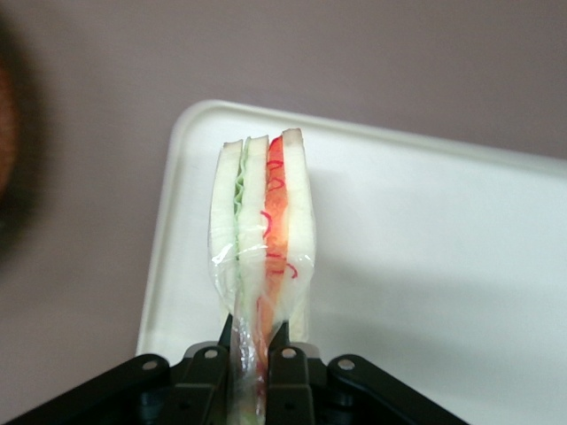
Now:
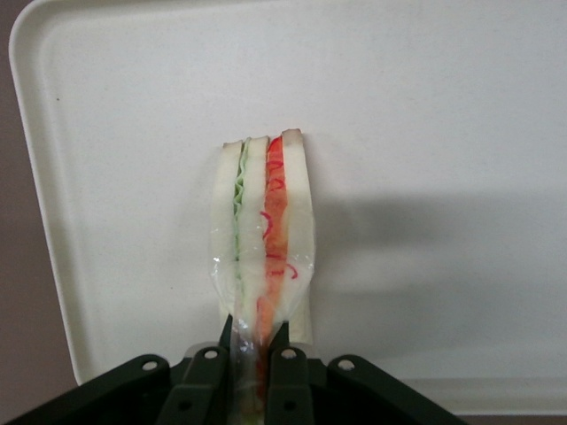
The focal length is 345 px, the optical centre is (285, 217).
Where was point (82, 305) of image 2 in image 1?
[156, 325]
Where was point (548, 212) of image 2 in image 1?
[549, 350]
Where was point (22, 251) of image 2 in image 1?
[122, 269]
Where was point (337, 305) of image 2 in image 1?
hidden
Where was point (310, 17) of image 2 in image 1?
[400, 160]
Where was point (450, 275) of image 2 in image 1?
[460, 380]
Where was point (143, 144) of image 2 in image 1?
hidden
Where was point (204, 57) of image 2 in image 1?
[314, 166]
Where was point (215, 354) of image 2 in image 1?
on the gripper
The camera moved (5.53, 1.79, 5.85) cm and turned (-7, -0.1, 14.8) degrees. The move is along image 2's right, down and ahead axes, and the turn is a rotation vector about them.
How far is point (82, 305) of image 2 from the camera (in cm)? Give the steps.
Same point in image 1: (156, 325)
Lens distortion: small
With the camera's turn undone = (156, 325) rotated by (7, 0.1, -14.8) degrees = (187, 308)
Disparity in x = 187 - 82 = 105 px
Pixels from centre = 187 - 285 = -98 px
Depth = (focal length * move right - pixels from centre * move ahead) / disparity = (345 * 5.53 - (-98) * 5.85) / 105 = (1907.85 - (-573.3)) / 105 = 2481.15 / 105 = 23.6 cm
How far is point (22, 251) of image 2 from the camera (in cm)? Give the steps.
Same point in image 1: (122, 269)
Lens distortion: small
With the camera's turn undone = (122, 269) rotated by (7, 0.1, -14.8) degrees = (139, 266)
Disparity in x = 139 - 22 = 117 px
Pixels from centre = 139 - 285 = -146 px
Depth = (focal length * move right - pixels from centre * move ahead) / disparity = (345 * 5.53 - (-146) * 5.85) / 117 = (1907.85 - (-854.1)) / 117 = 2761.95 / 117 = 23.6 cm
